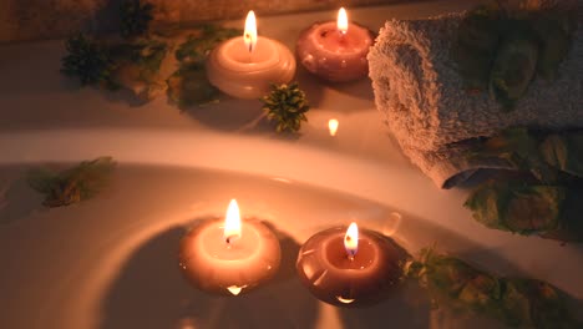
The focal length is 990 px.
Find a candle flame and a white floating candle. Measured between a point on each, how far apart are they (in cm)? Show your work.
Candle flame: pixel (232, 222), depth: about 45.2 cm
White floating candle: pixel (229, 254), depth: about 45.4 cm
Offset across the image: about 1.5 cm
Depth offset = 45.4 - 45.2 = 0.2 cm
Straight-line distance = sqrt(offset across the image^2 + depth offset^2) = sqrt(1.5^2 + 0.2^2) = 1.5 cm
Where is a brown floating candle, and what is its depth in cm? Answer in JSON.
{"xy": [349, 266], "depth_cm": 44.9}
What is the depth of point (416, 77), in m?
0.446
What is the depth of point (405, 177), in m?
0.492
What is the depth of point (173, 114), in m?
0.512
